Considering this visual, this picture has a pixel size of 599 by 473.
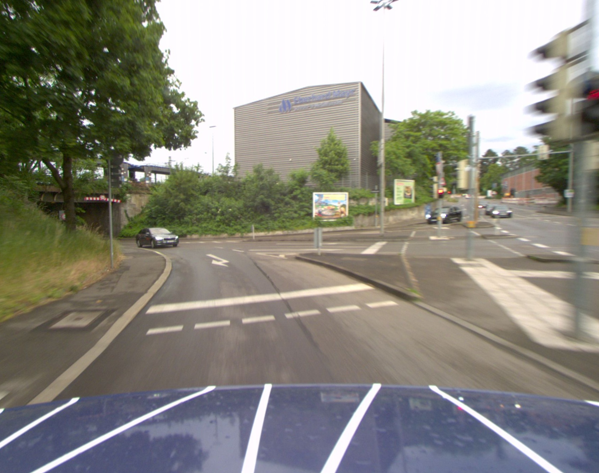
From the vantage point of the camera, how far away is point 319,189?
33692mm

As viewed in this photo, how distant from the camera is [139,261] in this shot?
1379 centimetres

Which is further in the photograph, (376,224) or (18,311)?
(376,224)

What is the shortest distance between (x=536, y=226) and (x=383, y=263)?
20.7 meters

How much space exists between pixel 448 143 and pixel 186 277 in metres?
43.6

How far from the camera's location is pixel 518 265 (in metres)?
10.4

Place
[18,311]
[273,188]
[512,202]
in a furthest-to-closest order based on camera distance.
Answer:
1. [512,202]
2. [273,188]
3. [18,311]

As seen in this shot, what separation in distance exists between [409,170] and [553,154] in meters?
34.5

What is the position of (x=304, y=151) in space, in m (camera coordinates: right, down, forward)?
(0.52, -11.16, 41.81)

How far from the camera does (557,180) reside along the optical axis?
56.3 meters

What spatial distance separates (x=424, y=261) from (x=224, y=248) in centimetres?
1153

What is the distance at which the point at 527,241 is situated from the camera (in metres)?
17.5

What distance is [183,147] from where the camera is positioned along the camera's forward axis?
39.6 ft

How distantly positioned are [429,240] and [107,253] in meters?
17.0

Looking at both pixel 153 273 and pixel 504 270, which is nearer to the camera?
pixel 504 270

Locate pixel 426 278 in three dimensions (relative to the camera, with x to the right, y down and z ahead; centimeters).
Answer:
(319, 105, 861)

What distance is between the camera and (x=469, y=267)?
10.3m

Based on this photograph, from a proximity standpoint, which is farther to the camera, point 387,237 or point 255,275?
point 387,237

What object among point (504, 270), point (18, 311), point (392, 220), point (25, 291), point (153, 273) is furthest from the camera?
point (392, 220)

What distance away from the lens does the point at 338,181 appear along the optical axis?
3417 cm

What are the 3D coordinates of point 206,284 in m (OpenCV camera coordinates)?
(-2.59, 1.31, 8.75)

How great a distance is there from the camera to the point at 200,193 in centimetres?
3567

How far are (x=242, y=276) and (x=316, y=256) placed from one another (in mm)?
5314
